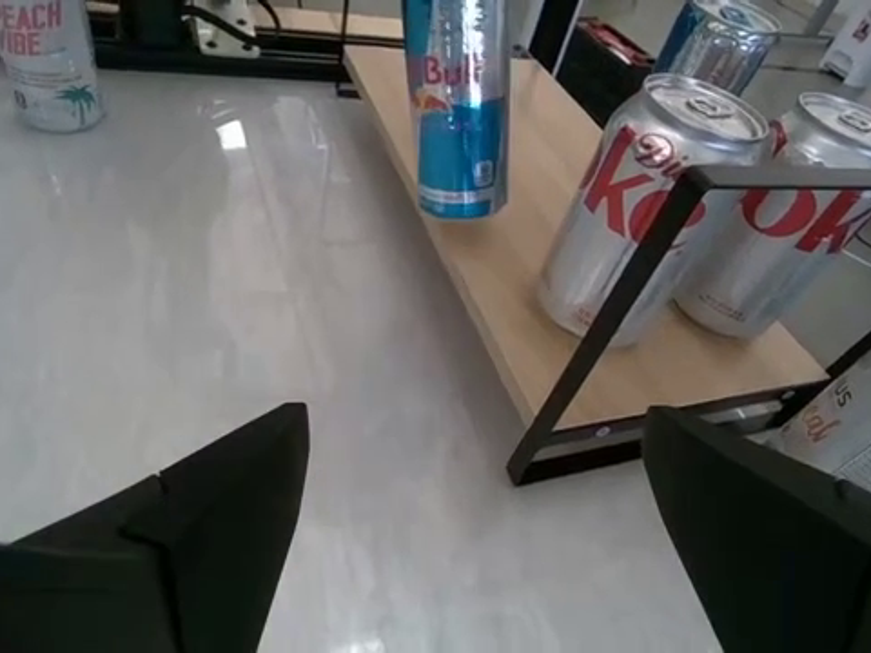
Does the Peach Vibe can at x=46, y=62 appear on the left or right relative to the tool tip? left
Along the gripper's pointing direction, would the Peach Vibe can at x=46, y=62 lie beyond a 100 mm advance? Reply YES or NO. YES.
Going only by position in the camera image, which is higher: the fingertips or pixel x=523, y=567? The fingertips.
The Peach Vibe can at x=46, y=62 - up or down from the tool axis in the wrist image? up
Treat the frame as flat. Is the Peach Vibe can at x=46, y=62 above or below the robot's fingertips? Above.
